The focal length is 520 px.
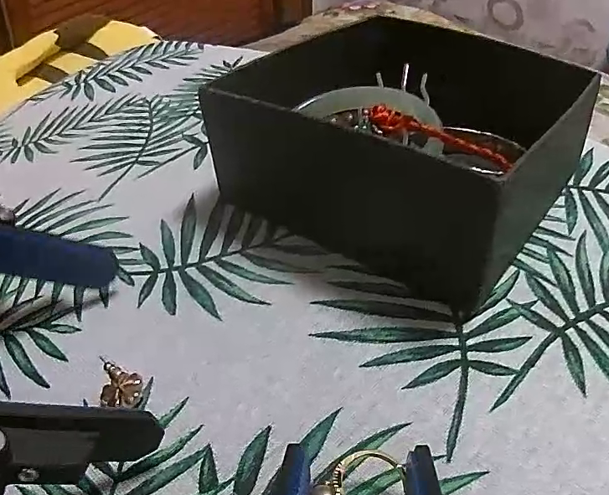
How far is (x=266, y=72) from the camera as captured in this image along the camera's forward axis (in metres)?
0.224

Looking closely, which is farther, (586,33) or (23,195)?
(586,33)

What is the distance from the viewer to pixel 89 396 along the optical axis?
159mm

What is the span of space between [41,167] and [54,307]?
13.5 centimetres

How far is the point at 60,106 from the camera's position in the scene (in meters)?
0.366

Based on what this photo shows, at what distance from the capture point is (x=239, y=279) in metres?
0.195

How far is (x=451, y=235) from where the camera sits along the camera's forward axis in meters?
0.156

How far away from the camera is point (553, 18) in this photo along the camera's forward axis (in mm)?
1698

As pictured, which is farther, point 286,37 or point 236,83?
point 286,37

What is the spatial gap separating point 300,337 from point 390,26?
0.183 metres

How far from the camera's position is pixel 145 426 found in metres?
0.126

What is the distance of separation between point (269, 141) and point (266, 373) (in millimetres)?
84

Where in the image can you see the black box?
(403, 165)

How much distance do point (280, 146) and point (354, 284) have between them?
0.189ft

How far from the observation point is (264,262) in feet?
0.660

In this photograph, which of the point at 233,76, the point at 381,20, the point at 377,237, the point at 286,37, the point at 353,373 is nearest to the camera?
the point at 353,373

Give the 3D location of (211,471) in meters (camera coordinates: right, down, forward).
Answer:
(-0.028, 0.063, 0.136)

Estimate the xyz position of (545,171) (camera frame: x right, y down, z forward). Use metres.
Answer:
(0.086, -0.030, 0.171)
